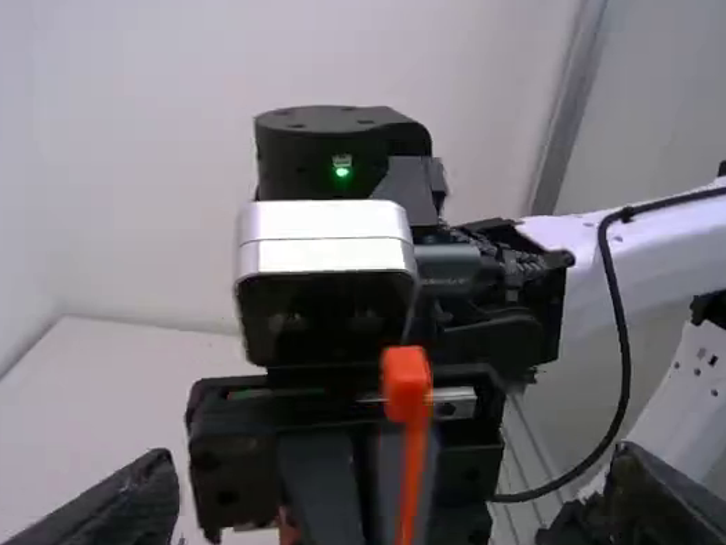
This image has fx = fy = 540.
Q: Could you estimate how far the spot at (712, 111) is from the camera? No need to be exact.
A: Around 29 inches.
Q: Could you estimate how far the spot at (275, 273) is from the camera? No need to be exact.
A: Around 5 inches.
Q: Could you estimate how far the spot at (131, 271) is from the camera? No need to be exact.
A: Around 37 inches.
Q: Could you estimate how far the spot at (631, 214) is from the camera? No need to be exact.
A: Around 12 inches.
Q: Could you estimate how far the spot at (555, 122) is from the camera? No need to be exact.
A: Around 32 inches.
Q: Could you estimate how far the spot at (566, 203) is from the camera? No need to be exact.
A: Around 34 inches.
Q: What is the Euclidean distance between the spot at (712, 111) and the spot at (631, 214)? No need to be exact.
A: Around 23 inches.
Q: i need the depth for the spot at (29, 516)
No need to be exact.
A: Around 23 inches.
